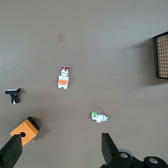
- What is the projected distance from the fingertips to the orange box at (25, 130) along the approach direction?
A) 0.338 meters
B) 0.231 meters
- A)
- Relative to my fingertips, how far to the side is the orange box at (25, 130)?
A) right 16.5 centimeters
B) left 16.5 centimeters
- B)
